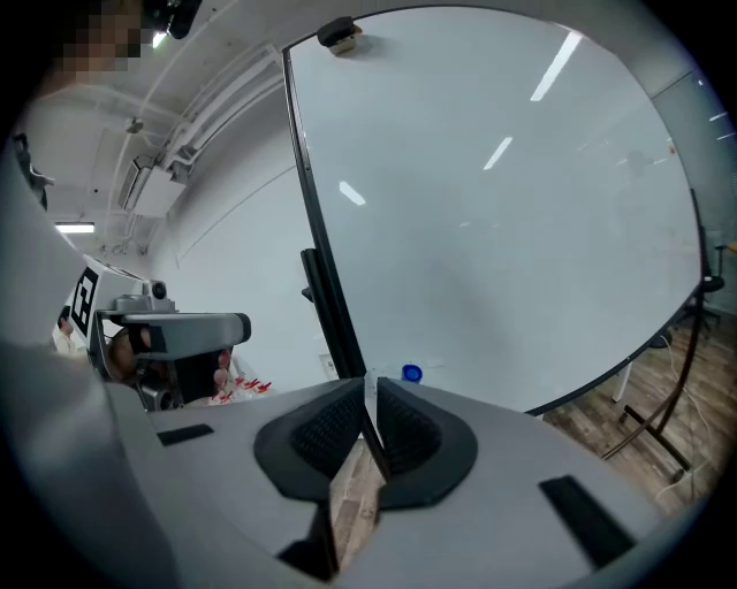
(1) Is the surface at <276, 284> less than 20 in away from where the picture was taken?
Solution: no
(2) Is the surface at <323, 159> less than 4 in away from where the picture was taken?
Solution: no
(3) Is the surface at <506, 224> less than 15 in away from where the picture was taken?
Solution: yes
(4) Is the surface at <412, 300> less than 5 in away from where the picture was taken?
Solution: no
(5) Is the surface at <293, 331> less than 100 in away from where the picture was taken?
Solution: yes
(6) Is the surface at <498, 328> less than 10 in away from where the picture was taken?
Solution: yes
